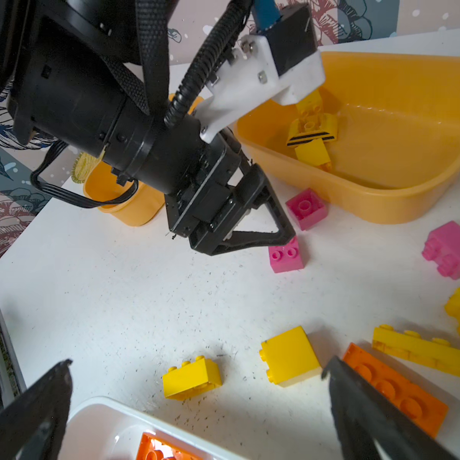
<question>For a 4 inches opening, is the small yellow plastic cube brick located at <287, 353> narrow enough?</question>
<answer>yes</answer>
